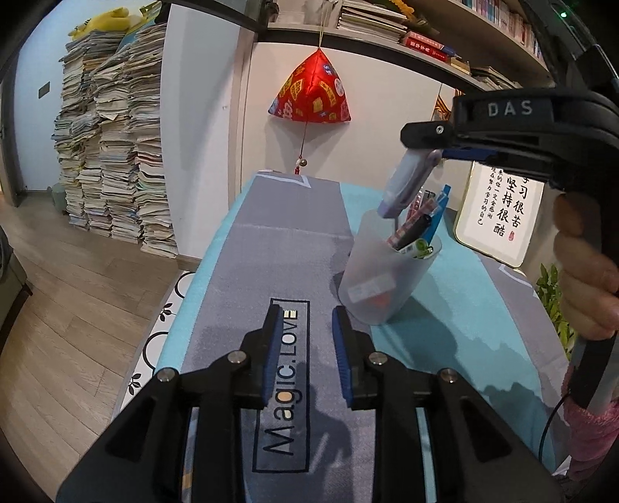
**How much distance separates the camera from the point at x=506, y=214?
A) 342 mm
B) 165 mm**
A

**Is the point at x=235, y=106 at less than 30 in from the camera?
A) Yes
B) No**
A

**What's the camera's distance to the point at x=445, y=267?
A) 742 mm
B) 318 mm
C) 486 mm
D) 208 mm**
B

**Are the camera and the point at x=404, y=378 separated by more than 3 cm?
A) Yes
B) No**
A

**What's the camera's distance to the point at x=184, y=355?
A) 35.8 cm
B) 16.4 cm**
B

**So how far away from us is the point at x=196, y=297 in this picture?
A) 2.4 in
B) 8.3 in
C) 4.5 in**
B

